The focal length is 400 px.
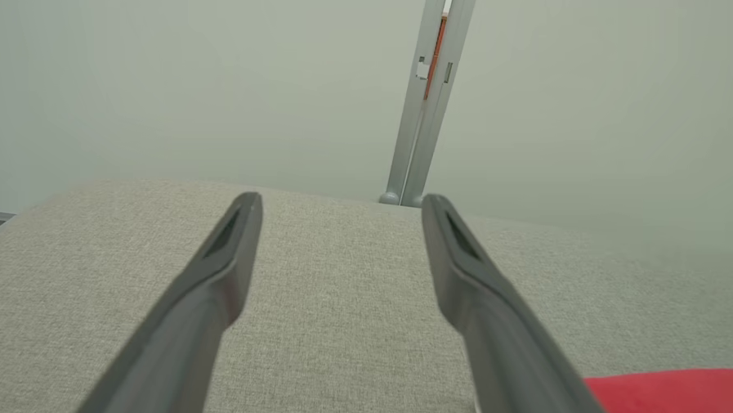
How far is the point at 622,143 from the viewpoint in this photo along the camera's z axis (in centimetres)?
77.4

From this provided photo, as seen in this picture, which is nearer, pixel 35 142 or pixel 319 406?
pixel 319 406

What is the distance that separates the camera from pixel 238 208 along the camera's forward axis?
95mm

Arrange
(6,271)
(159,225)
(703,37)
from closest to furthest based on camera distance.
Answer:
(6,271) → (159,225) → (703,37)

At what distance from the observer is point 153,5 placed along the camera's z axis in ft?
2.029

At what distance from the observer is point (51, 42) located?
633 mm

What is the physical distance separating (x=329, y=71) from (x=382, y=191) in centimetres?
25.8

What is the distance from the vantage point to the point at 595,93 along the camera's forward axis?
728mm

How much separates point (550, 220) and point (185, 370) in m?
0.880

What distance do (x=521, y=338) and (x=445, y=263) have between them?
0.072ft

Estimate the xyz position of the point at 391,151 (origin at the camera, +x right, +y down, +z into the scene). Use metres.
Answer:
(0.047, -0.108, 0.769)

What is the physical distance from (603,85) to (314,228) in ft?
2.016

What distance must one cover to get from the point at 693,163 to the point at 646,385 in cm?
76.1

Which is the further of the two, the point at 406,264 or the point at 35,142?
the point at 35,142

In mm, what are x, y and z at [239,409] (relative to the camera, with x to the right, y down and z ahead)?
(-72, 115, 226)

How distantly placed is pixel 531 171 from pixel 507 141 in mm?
81

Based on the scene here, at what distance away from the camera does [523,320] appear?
75 millimetres

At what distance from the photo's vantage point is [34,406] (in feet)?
0.668

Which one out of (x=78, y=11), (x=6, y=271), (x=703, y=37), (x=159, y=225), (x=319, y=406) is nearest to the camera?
(x=319, y=406)

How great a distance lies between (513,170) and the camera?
0.793 meters

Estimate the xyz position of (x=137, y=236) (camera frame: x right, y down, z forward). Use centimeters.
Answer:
(-20.6, 2.7, 34.5)

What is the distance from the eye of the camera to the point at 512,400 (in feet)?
0.214

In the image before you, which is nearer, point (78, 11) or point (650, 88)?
point (78, 11)
